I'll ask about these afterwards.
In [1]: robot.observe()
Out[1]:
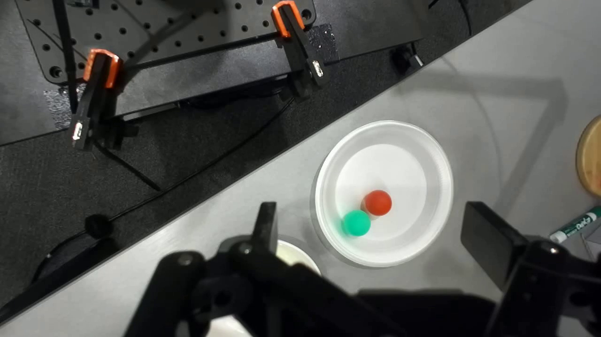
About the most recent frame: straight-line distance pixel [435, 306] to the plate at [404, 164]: 47 centimetres.
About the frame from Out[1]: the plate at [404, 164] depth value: 54 centimetres.
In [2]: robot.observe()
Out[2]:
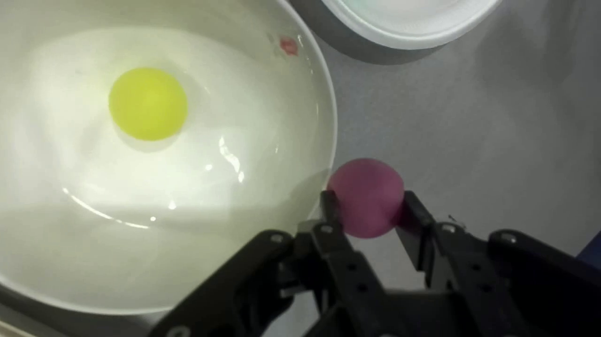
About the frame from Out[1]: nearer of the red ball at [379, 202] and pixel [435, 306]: Pixel [435, 306].
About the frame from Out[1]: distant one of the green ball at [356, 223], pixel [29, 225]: Pixel [29, 225].
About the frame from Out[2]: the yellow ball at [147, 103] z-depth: 18 centimetres.
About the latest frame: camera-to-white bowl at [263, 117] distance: 22 centimetres.
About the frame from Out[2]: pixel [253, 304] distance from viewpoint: 10 centimetres.
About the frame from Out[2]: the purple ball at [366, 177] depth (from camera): 16 centimetres.
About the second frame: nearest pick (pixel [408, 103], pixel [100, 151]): Pixel [100, 151].
